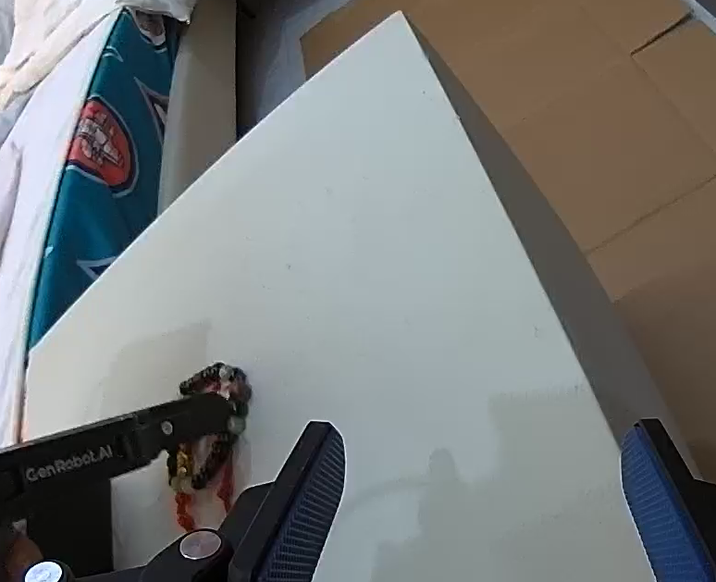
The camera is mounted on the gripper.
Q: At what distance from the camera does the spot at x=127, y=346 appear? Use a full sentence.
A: The camera is separated from the spot at x=127, y=346 by 14.1 in.
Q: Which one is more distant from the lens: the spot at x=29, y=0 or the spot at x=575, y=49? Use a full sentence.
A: Checking the spot at x=29, y=0 against the spot at x=575, y=49, the farther from the camera turns out to be the spot at x=29, y=0.
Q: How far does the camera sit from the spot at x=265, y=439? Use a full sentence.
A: Looking through the camera, the spot at x=265, y=439 is about 9.6 in away.
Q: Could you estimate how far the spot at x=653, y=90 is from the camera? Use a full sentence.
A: From the viewpoint of this photo, the spot at x=653, y=90 is 26.8 in away.
